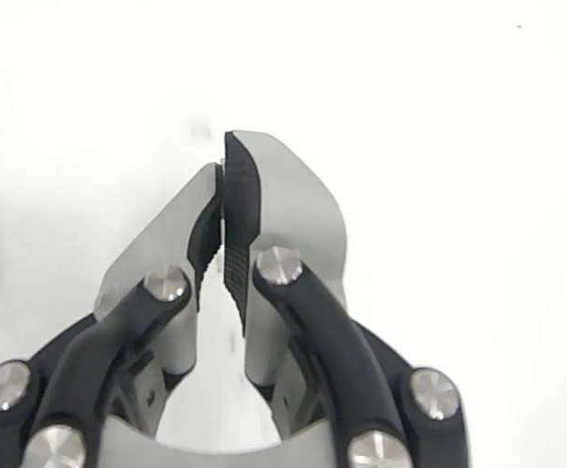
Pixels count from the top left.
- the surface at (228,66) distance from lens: 0.18 meters
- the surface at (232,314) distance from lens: 0.18 meters
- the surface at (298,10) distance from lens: 0.19 meters
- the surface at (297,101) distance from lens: 0.19 meters
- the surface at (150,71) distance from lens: 0.17 meters
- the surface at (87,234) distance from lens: 0.16 meters
